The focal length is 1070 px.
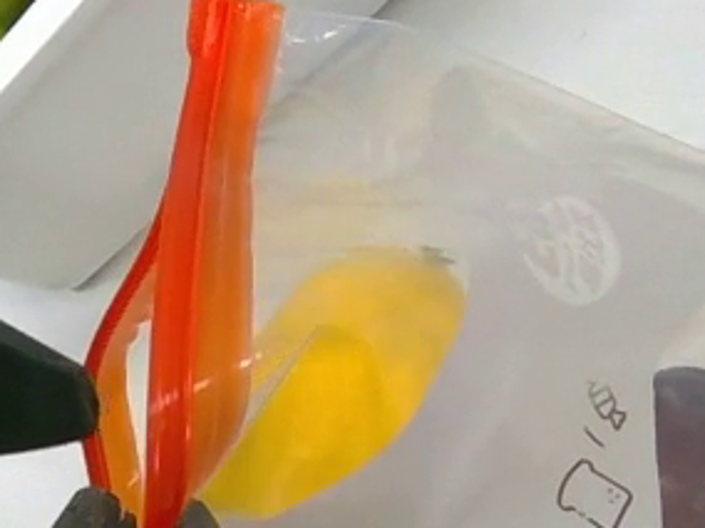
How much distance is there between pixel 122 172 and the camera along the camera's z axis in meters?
0.48

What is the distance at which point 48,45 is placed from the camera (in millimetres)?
383

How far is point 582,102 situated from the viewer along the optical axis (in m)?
0.42

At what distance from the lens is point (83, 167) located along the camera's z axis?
46.1cm

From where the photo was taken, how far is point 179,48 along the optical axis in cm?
43.0

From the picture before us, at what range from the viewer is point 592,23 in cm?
43.2

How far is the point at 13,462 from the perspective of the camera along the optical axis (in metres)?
0.54
